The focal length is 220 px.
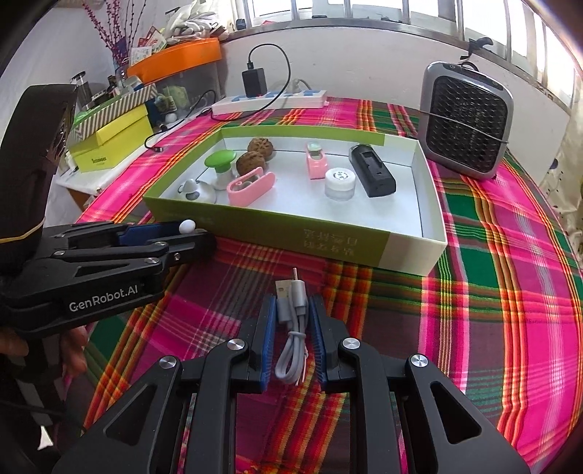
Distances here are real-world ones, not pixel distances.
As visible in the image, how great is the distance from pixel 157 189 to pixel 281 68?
1.696 ft

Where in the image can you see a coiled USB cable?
[293,328]

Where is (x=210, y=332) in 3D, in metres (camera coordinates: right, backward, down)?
(-0.049, -0.125, 0.054)

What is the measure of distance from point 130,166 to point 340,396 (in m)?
0.46

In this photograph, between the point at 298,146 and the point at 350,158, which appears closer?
the point at 350,158

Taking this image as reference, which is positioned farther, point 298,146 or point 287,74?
point 287,74

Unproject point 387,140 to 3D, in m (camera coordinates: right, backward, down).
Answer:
(0.101, -0.199, -0.108)

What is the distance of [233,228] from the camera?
156 millimetres

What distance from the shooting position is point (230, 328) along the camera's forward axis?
0.13 metres

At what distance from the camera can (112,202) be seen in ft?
0.81

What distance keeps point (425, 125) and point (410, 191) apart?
0.10 m

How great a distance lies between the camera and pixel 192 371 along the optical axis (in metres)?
0.07

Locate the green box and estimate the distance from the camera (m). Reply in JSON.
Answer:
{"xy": [328, 237], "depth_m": 0.132}

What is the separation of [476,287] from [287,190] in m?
0.18

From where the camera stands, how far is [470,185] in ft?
0.62

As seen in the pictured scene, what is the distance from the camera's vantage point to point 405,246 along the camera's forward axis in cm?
11.6

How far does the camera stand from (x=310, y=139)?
23.0 centimetres

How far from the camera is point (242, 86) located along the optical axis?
0.54 metres

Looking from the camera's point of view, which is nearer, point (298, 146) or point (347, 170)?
point (347, 170)
